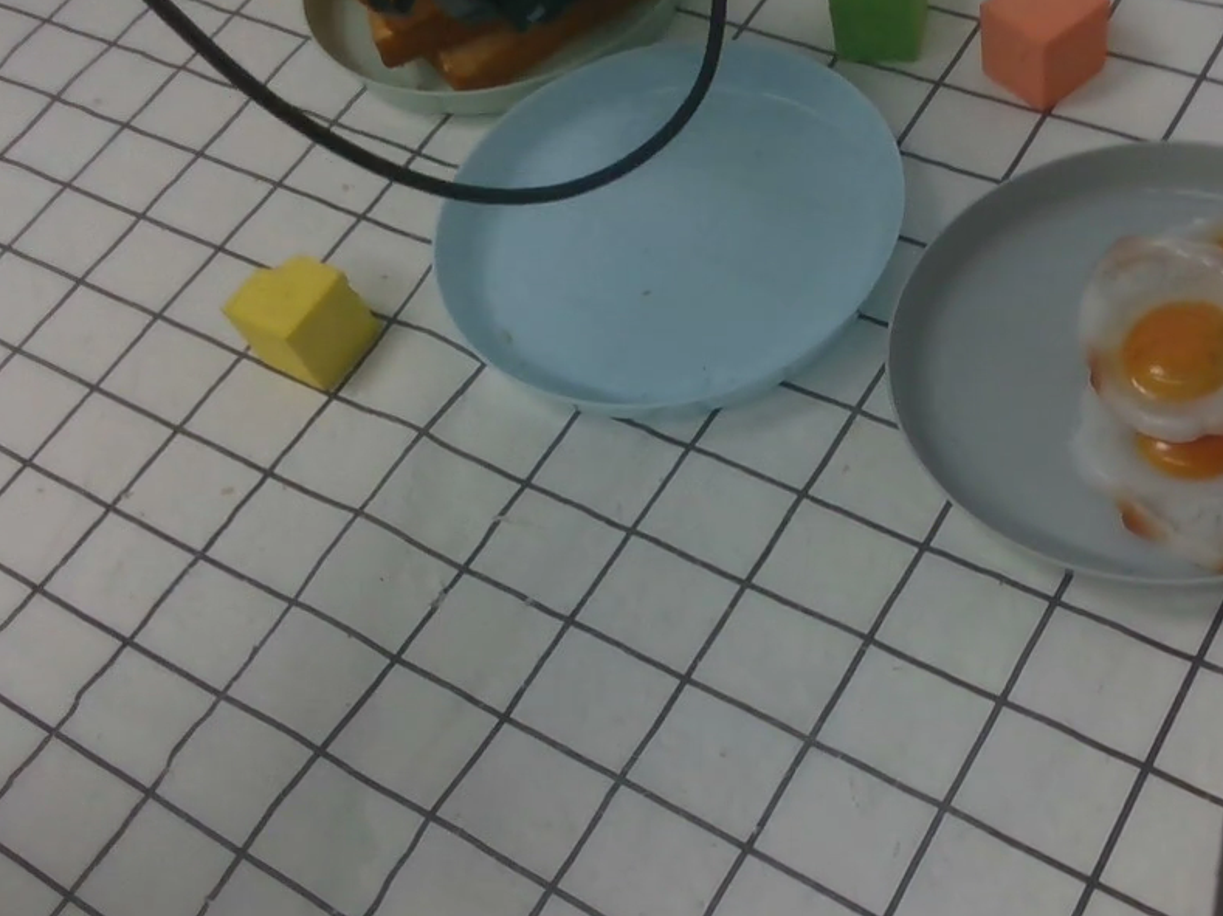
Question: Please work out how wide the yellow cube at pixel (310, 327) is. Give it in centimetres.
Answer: 5.1

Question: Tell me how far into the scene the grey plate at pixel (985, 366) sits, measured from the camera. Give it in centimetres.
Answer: 51.1

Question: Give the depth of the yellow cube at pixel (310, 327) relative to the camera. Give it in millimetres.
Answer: 538

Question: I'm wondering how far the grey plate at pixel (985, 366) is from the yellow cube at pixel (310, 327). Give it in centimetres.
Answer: 25.5

